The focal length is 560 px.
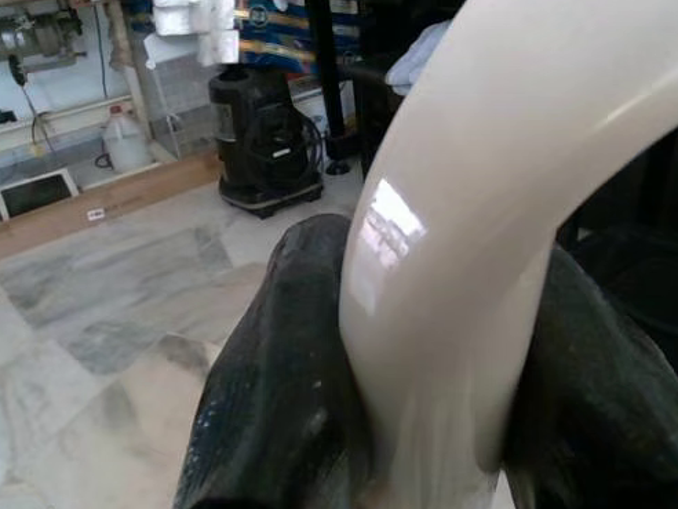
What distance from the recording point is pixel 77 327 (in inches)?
52.29

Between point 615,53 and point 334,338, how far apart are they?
0.149 feet

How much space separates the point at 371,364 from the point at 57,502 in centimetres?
108.7

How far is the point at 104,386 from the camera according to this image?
3.803ft

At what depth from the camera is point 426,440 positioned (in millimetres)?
66

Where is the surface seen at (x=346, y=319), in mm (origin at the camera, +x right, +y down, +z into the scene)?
(1, 7, 62)

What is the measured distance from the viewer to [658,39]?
0.061m

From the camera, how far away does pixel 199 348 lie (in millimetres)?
1225

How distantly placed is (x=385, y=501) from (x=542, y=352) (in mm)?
28

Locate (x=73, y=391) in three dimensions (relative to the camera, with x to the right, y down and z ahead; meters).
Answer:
(-0.547, 0.279, 1.158)

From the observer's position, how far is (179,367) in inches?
46.46

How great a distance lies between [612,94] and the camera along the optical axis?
0.064m

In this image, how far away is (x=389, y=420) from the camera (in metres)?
0.064

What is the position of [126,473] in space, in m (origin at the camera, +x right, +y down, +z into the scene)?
(-0.371, 0.379, 0.979)

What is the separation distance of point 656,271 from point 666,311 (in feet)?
0.295

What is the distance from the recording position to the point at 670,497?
68 mm
